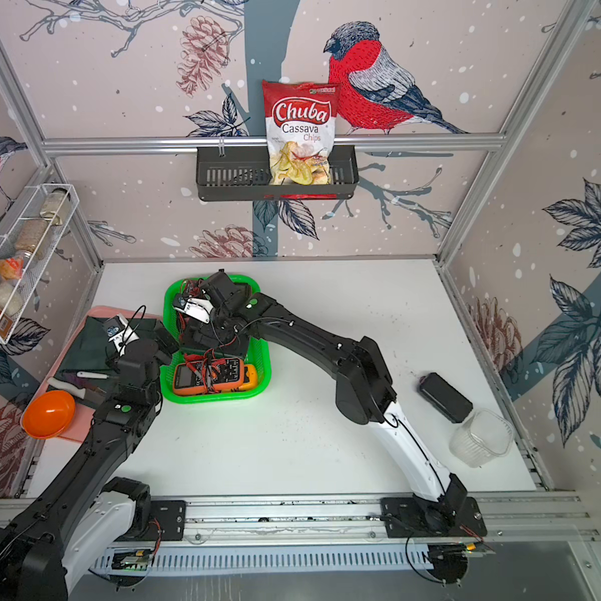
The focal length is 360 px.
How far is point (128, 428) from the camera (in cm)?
57.0
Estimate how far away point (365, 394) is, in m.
0.59
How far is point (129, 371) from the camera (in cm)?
60.2
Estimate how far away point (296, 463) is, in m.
0.83
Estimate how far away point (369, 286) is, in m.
1.15
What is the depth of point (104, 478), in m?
0.52
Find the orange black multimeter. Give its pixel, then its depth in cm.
(213, 374), 86.4 cm
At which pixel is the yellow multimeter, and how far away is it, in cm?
(250, 382), 89.6 cm
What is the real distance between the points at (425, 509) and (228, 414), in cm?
45.1
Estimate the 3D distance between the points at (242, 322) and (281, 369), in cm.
33.5
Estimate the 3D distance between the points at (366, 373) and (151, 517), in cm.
52.6
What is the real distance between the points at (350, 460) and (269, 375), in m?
0.26
